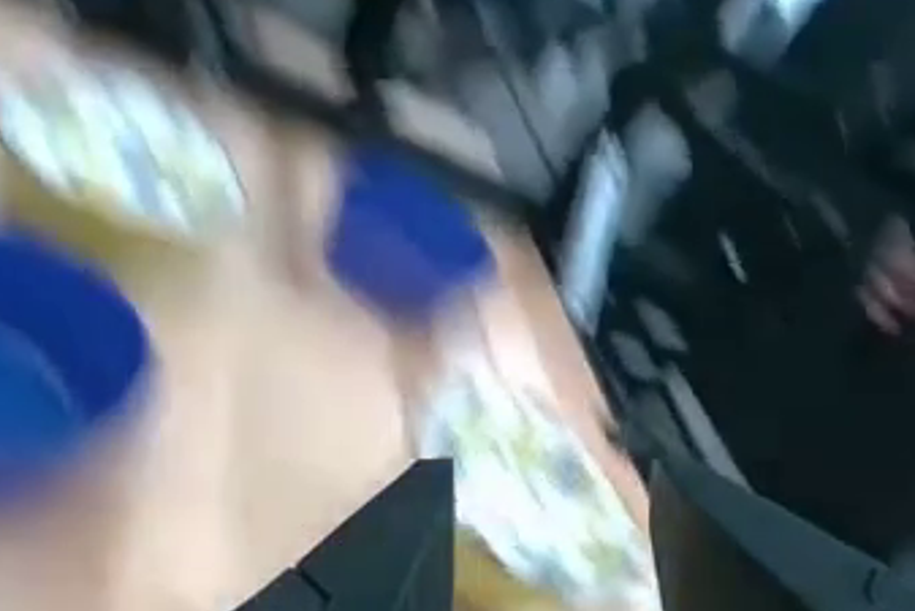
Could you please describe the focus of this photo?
Very blurry, apparently from motion.

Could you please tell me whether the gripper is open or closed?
The gripper is open, with a gap between its two dark jaws.

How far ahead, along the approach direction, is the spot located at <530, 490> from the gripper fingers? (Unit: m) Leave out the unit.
0.297

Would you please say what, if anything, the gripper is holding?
The gripper does not appear to be holding anything.

